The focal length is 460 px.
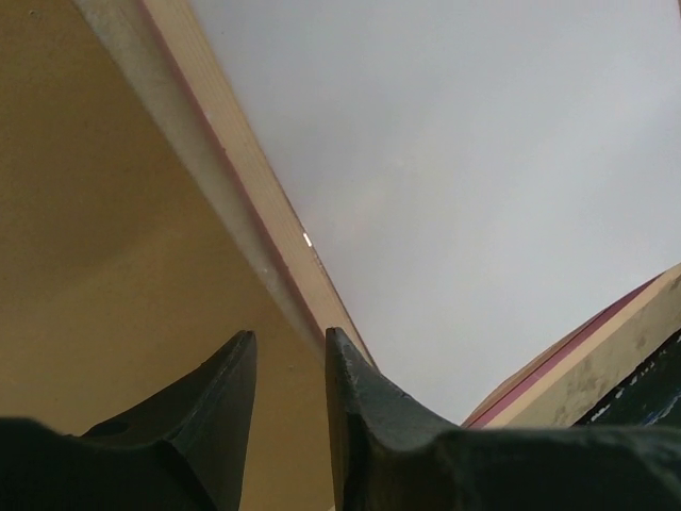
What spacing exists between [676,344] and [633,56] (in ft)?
0.94

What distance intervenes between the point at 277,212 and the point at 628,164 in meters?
0.28

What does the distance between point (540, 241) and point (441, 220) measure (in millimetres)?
90

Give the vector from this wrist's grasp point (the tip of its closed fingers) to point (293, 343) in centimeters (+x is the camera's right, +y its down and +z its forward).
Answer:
(-1.0, 2.2, 10.2)

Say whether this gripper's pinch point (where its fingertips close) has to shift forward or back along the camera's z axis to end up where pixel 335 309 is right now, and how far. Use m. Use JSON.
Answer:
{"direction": "forward", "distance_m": 0.092}

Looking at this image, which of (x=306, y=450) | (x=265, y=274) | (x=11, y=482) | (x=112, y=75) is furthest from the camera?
(x=306, y=450)

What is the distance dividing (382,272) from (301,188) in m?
0.07

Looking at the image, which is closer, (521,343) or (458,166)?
(458,166)

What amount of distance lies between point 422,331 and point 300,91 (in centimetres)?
16.5

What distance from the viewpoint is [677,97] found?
34.5cm

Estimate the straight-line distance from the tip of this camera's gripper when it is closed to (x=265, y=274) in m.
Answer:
0.09

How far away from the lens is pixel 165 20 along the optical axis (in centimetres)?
18.2

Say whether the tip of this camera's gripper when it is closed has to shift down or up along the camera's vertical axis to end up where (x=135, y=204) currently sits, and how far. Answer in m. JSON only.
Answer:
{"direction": "up", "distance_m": 0.048}

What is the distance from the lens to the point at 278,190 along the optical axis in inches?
8.12

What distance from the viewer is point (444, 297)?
0.30 metres

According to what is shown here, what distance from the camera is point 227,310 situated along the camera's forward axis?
0.742ft

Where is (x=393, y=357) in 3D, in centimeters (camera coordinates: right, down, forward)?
(3.3, 6.4, 28.9)

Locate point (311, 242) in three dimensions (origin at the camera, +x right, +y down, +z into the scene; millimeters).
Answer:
(-16, -7, 241)

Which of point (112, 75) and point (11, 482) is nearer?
point (11, 482)

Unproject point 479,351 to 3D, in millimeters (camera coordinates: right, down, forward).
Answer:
(97, 67, 324)

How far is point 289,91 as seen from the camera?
0.704 ft

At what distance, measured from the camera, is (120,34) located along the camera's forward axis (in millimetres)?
177

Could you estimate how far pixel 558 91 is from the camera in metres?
0.29

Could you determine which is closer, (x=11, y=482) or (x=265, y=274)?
(x=11, y=482)

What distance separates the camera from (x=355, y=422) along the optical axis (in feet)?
0.24

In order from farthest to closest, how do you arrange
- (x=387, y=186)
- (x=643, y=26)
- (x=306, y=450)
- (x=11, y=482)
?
(x=643, y=26), (x=306, y=450), (x=387, y=186), (x=11, y=482)

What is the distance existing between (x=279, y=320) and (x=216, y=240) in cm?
5.7
